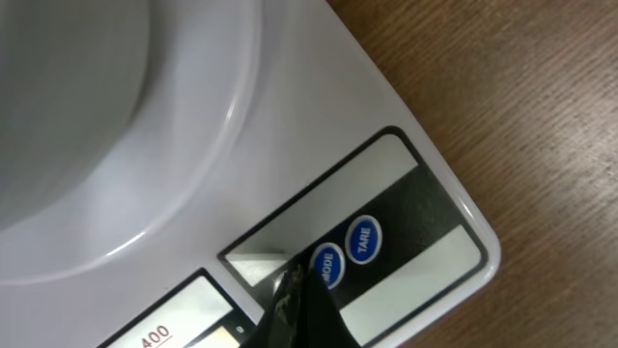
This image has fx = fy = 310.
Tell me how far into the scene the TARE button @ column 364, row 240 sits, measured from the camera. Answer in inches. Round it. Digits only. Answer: 4
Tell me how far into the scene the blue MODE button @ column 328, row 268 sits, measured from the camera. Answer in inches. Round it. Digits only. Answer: 4
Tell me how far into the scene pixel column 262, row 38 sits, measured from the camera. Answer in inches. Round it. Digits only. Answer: 4
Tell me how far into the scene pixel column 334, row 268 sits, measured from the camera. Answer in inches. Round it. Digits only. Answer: 4
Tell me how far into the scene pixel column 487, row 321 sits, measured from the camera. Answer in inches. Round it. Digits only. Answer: 5
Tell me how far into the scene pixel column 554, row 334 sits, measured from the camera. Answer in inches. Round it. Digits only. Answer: 5
